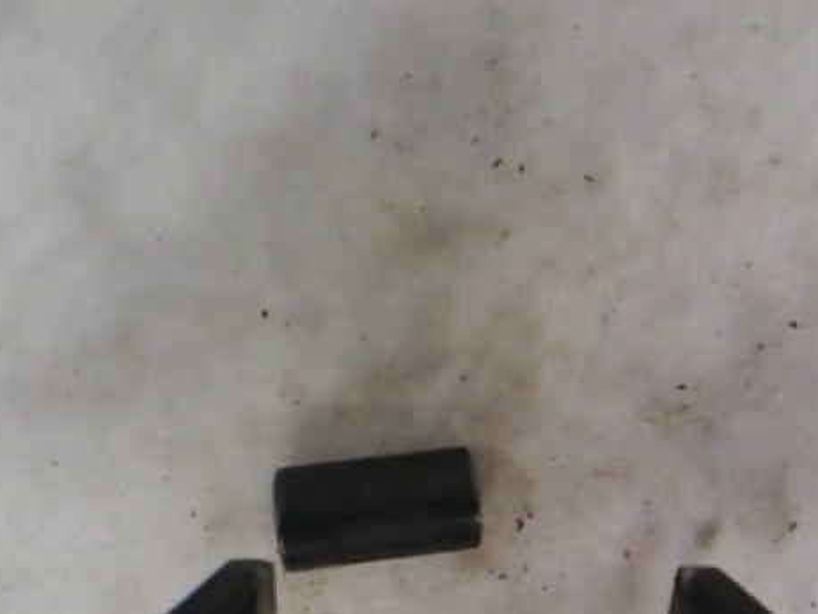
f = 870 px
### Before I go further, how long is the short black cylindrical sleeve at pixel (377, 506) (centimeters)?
roughly 3.4 centimeters

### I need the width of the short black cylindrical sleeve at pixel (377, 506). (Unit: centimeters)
roughly 1.7 centimeters

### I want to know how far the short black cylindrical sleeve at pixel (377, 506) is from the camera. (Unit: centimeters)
roughly 14.4 centimeters

